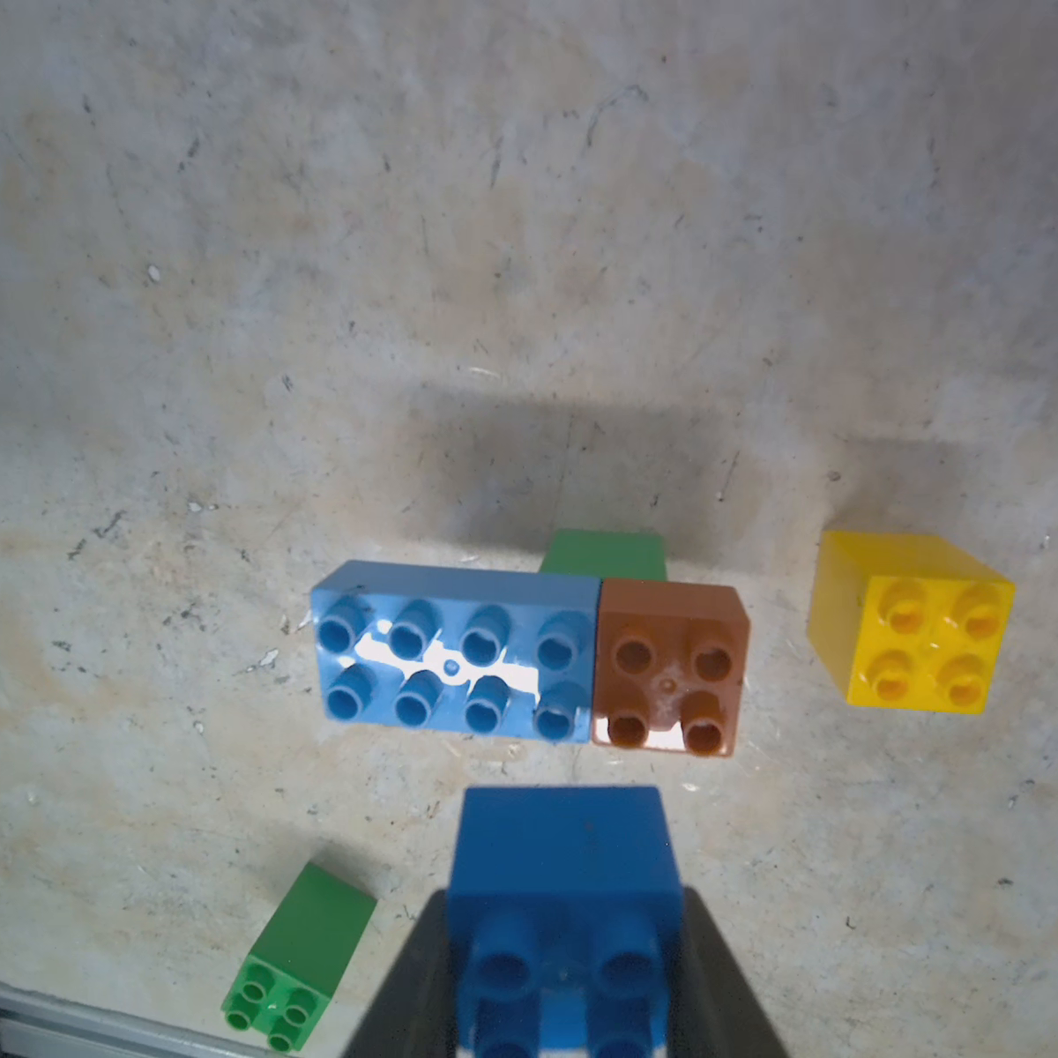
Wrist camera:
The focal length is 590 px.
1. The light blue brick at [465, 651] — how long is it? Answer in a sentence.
In the real world, the longest dimension of the light blue brick at [465, 651] is about 0.062 metres.
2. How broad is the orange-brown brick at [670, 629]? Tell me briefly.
In reality, the orange-brown brick at [670, 629] is 0.031 metres wide.
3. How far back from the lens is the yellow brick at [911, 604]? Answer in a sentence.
The range from the camera to the yellow brick at [911, 604] is 0.136 metres.
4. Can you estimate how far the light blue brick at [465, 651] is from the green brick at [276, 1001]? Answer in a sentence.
The light blue brick at [465, 651] lies at a distance from the green brick at [276, 1001] of about 0.164 metres.
